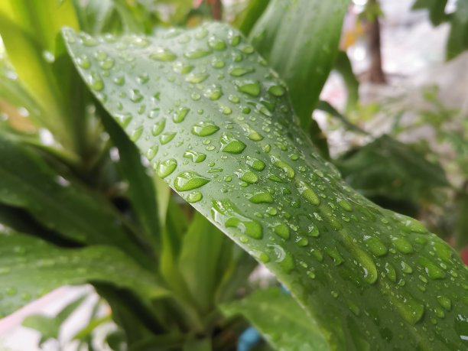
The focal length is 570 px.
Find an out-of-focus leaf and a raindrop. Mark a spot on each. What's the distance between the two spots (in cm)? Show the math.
Out-of-focus leaf: pixel (137, 183), depth ≈ 23.1 cm
Raindrop: pixel (189, 181), depth ≈ 11.6 cm
Difference in the image plane ≈ 3.0 cm
Depth difference = 23.1 - 11.6 = 11.5 cm
Straight-line distance = sqrt(difference in the image plane^2 + depth difference^2) = sqrt(3.0^2 + 11.5^2) = 11.9 cm
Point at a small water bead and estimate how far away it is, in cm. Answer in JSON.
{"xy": [235, 219], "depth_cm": 10.8}
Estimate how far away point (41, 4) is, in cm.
21.5
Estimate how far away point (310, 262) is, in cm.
10.8
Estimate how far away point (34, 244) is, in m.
0.195
